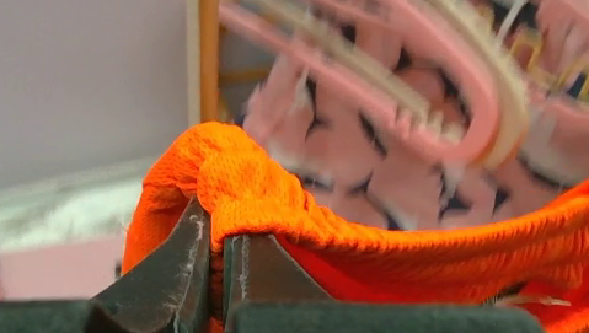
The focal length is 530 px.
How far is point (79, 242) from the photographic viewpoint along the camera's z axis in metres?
0.730

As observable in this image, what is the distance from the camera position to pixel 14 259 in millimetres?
696

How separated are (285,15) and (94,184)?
1.586 ft

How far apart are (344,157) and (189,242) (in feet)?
1.997

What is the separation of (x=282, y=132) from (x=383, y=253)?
0.551 metres

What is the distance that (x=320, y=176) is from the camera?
723 mm

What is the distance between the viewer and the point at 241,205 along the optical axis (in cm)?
12.2

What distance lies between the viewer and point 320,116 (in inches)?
27.43

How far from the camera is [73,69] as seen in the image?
0.716 meters

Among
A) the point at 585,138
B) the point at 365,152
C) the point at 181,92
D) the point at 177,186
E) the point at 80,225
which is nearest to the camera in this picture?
the point at 177,186

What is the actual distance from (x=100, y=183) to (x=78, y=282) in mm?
192

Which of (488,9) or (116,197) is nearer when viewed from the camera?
(488,9)

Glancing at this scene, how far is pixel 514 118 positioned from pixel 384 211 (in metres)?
0.348

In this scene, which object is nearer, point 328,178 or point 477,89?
point 477,89

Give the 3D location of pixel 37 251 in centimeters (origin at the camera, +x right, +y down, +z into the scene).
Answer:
(-35.5, 11.7, 71.2)

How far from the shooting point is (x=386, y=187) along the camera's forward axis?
0.671 m

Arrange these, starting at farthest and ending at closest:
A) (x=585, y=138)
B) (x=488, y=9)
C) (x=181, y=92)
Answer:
(x=181, y=92), (x=488, y=9), (x=585, y=138)

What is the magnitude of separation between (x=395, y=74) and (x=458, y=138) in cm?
22.2

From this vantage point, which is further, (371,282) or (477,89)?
(477,89)

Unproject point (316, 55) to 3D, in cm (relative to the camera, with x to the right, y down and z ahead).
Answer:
(1.8, -9.5, 45.7)

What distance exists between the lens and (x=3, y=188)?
78.2cm

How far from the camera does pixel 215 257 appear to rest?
0.333ft

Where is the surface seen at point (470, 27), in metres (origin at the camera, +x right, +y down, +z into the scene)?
(0.112, -0.089, 0.344)
